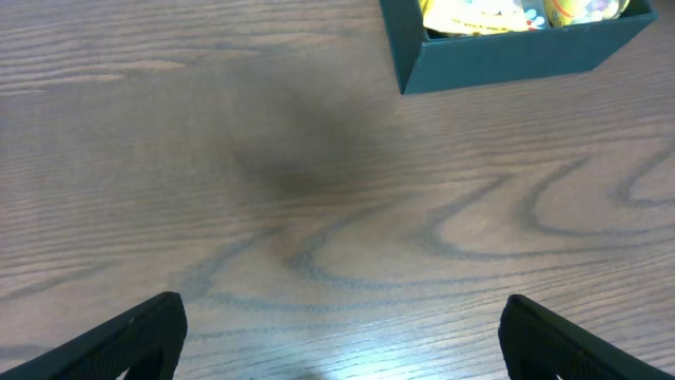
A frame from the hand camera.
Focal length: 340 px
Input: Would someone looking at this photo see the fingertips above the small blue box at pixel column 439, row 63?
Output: no
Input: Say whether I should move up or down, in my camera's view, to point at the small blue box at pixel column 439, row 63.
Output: up
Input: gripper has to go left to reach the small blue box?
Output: no
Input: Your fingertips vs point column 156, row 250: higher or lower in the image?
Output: lower
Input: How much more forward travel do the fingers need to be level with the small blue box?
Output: 237 mm
